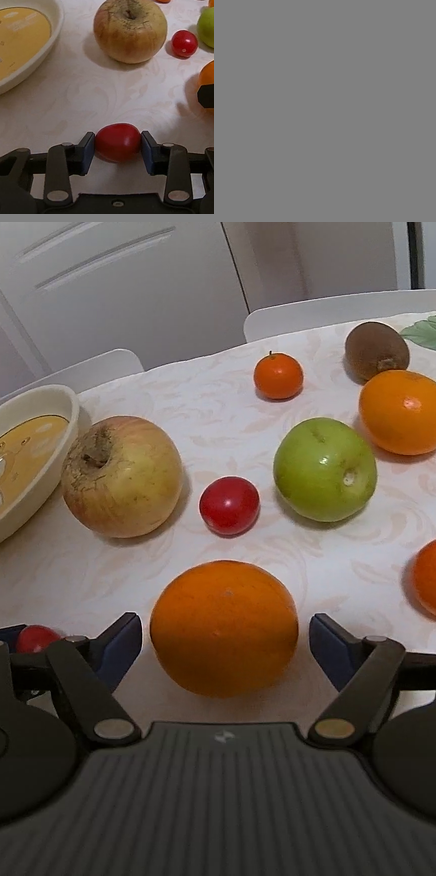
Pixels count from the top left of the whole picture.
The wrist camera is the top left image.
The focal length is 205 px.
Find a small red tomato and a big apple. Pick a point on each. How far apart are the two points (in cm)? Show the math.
Small red tomato: pixel (118, 142), depth ≈ 13.8 cm
Big apple: pixel (130, 28), depth ≈ 17.1 cm
Offset across the image ≈ 9.0 cm
Depth offset = 17.1 - 13.8 = 3.3 cm
Total distance = √(offset across the image² + depth offset²) = √(9.0² + 3.3²) = 9.6 cm
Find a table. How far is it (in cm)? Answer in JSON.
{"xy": [72, 92], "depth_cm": 19.1}
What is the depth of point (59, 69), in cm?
20.6
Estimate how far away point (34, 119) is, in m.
0.173
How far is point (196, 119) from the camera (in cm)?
18.0
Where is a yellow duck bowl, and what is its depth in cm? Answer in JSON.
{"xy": [55, 10], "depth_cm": 22.4}
